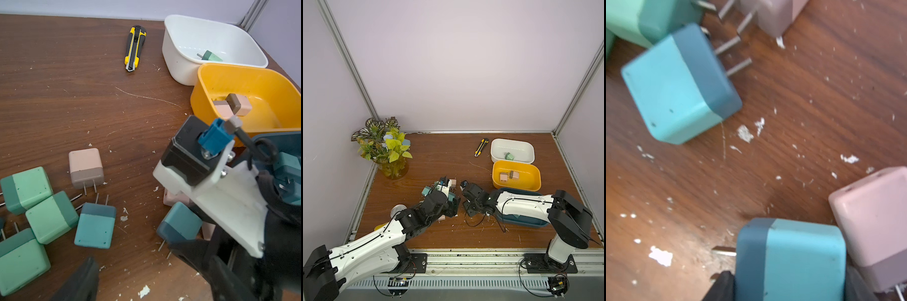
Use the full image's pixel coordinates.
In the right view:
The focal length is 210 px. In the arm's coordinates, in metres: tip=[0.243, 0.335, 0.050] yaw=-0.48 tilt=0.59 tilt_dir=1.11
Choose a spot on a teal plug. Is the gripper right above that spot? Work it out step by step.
Teal plug: pixel (804, 266)
Spot straight below the gripper: (780, 282)
Gap right in the picture ≈ 0.011 m
Gap up in the picture ≈ 0.008 m
Picture right, in the arm's axes = (cos(yaw), sin(yaw)) = (cos(-0.48), sin(-0.48)) = (0.887, -0.462)
Picture up, in the arm's axes = (-sin(yaw), cos(yaw)) = (0.462, 0.887)
Move = gap right × picture right + gap up × picture up = 0.011 × (0.887, -0.462) + 0.008 × (0.462, 0.887) = (0.013, 0.002) m
Target = tip + move = (0.243, 0.335) + (0.013, 0.002) = (0.256, 0.337) m
Length of the move = √(0.013² + 0.002²) = 0.013 m
Lined up (within 0.02 m)? 0.013 < 0.02, so yes
